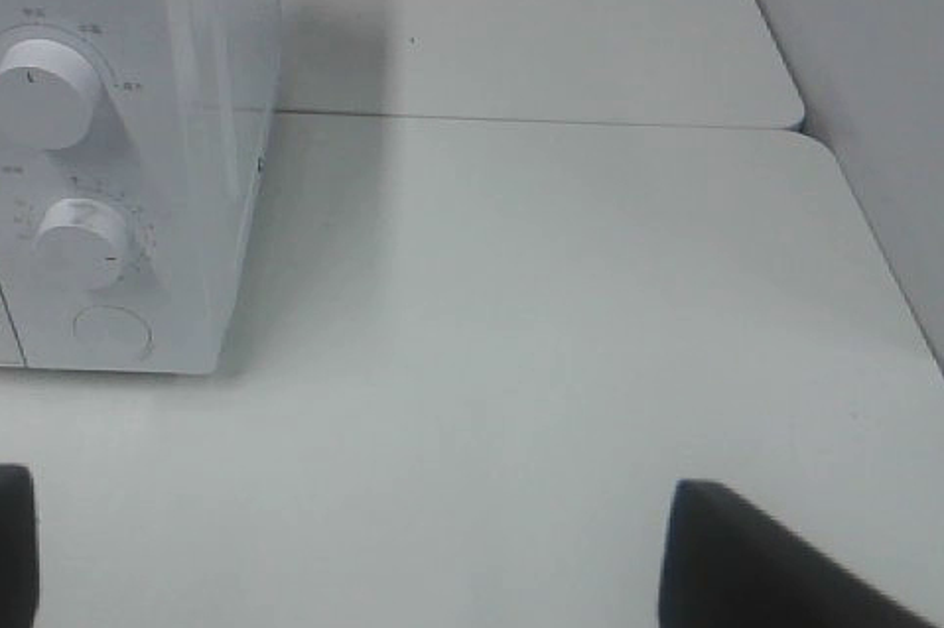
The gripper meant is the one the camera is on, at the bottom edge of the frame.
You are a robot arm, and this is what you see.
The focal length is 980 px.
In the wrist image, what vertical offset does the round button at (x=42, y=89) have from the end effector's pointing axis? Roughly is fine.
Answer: Offset is 2cm up.
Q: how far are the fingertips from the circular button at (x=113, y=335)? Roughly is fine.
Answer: About 36cm straight-line.
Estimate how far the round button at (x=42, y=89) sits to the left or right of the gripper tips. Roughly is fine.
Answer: 11cm left, roughly.
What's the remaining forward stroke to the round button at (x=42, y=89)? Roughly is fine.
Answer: The round button at (x=42, y=89): 26cm.
